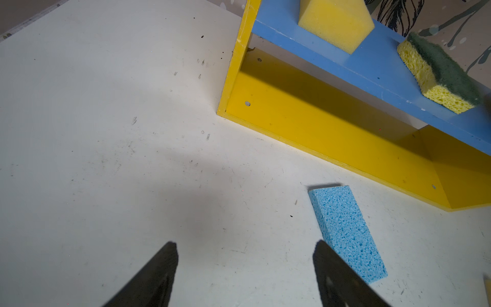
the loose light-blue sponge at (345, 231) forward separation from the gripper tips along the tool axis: 10.8 centimetres
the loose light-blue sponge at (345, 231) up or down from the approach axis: down
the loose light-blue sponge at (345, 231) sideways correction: 14.4 centimetres right
